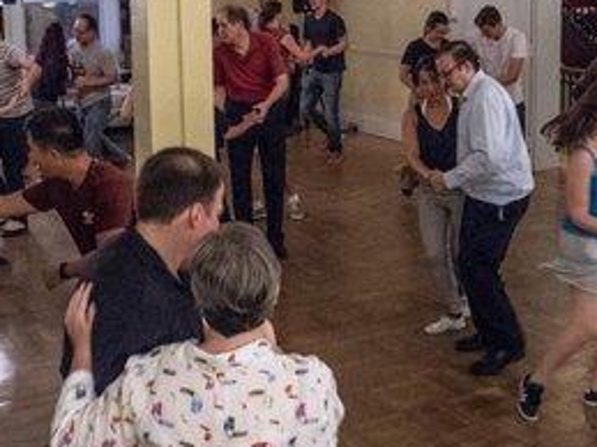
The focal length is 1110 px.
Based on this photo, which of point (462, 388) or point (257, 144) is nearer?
point (462, 388)

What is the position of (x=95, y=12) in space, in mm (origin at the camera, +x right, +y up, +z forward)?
(-2154, 2252, 11987)

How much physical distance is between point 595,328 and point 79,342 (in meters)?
2.51

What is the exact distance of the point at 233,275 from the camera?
1838mm

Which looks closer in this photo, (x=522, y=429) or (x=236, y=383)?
(x=236, y=383)

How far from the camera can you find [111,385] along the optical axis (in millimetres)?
1946

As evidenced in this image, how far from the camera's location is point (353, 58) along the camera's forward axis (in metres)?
12.0

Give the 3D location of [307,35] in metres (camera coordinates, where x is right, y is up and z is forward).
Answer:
(0.09, 1.79, 10.56)

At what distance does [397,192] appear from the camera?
28.3 ft

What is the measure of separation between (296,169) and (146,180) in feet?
25.0

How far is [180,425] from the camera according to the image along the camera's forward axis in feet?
6.10

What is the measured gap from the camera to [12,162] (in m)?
7.18

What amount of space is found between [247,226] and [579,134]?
2.23 metres

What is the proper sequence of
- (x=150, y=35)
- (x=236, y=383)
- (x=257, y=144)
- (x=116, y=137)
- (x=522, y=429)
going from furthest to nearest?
(x=116, y=137) → (x=257, y=144) → (x=150, y=35) → (x=522, y=429) → (x=236, y=383)

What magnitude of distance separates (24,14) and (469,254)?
7.83 metres

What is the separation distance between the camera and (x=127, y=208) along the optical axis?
3413 millimetres

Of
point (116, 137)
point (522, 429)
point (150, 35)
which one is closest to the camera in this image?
point (522, 429)

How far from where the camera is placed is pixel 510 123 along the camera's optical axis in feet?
15.3

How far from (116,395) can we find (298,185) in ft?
23.7

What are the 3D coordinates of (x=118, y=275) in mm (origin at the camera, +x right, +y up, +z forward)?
(-334, -96, 2122)

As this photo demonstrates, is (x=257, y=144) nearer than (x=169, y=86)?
No

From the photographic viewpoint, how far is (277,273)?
1.91m

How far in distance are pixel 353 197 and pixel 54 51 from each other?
2.45m
